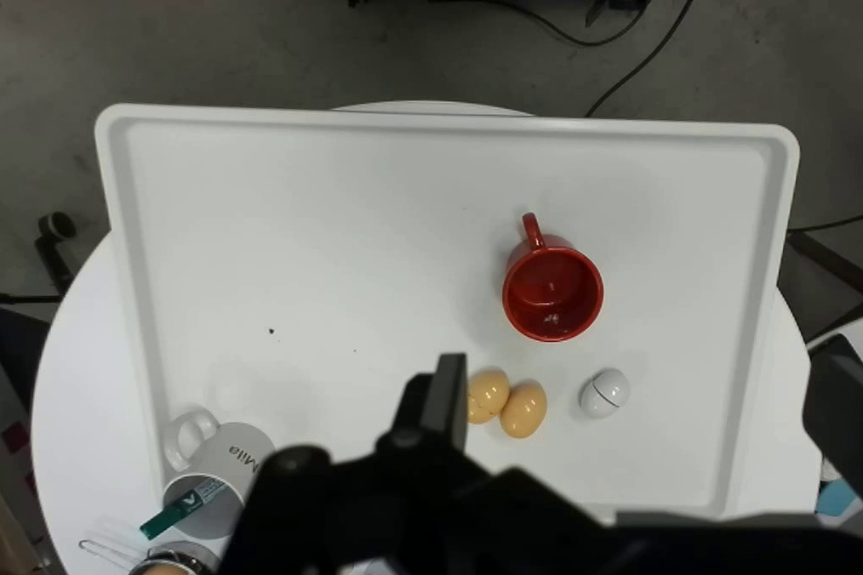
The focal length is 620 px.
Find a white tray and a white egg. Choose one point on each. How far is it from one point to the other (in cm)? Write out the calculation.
White tray: at (311, 213), depth ≈ 62.0 cm
White egg: at (605, 394), depth ≈ 64.6 cm
Gap across the image ≈ 34.7 cm
Depth gap = 64.6 - 62.0 = 2.6 cm
Distance = √(gap across the image² + depth gap²) = √(34.7² + 2.6²) = 34.8 cm
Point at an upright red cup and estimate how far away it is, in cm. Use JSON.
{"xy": [552, 293], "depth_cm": 63.5}
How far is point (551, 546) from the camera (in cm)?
8.5
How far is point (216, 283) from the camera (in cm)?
64.6
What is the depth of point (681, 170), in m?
0.608
